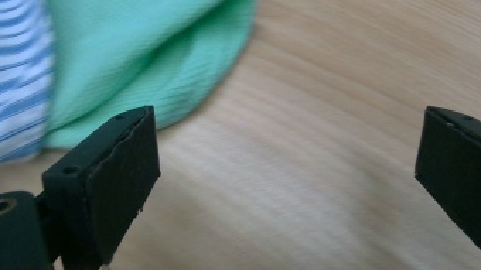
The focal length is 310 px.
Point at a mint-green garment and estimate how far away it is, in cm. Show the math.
Position in the image: (152, 10)
Edges: (55, 39), (251, 25)
Apparent span = sqrt((251 - 55)^2 + (39 - 25)^2) = 196 px
Physical span: about 9.2 cm
Distance from the camera = focal length * physical span / apparent span = 310 * 9.2 / 196 = 14.6 cm
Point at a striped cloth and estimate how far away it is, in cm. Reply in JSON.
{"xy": [6, 26], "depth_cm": 14.6}
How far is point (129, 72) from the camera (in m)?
0.13
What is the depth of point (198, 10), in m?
0.14
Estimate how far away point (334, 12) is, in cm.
15.4
